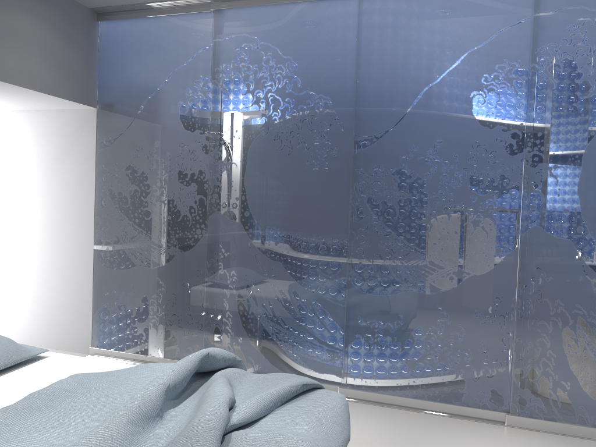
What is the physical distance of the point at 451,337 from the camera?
10.6 feet

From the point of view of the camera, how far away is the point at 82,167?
4194 mm

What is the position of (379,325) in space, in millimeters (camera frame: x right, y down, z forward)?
(537, 670, 3387)

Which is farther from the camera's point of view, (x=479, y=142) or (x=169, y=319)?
(x=169, y=319)

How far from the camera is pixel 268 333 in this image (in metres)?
3.66

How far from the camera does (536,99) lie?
3034 mm

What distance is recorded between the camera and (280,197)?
3608 millimetres

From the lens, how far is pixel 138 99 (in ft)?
13.1

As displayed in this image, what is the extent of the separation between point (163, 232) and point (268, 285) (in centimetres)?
94

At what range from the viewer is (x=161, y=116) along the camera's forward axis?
12.9 ft

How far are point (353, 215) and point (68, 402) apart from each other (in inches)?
79.4

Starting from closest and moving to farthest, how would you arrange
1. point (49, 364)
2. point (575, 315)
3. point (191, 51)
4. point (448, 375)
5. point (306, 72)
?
1. point (49, 364)
2. point (575, 315)
3. point (448, 375)
4. point (306, 72)
5. point (191, 51)

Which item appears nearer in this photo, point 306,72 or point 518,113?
point 518,113

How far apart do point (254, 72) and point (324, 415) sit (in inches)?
96.2

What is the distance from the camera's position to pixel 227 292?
3758 millimetres

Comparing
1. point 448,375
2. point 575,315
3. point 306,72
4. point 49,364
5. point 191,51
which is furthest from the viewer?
point 191,51

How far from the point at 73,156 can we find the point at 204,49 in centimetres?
142

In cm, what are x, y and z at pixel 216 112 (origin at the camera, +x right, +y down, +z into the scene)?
(-59, -81, 375)

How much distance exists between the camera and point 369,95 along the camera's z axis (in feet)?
11.1

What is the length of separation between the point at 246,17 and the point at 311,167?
1.18 m

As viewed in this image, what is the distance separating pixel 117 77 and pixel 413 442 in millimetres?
3342

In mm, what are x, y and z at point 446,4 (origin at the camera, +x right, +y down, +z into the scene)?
(923, -1356, 3202)

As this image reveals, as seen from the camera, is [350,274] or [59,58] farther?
[59,58]
